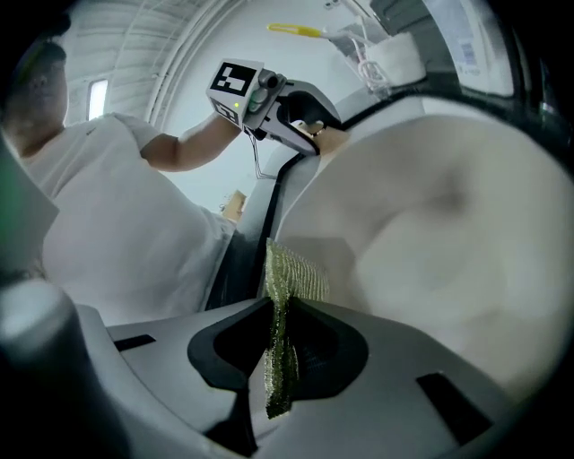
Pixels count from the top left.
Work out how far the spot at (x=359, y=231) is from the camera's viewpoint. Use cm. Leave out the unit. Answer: 17.1
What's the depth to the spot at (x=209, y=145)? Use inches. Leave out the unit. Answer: 10.9
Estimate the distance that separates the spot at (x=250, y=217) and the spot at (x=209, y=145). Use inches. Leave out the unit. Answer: 9.0
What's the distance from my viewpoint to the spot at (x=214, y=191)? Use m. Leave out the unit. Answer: 2.464
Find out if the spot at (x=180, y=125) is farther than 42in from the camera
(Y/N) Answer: Y
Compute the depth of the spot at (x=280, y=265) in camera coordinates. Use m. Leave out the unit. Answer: 0.116
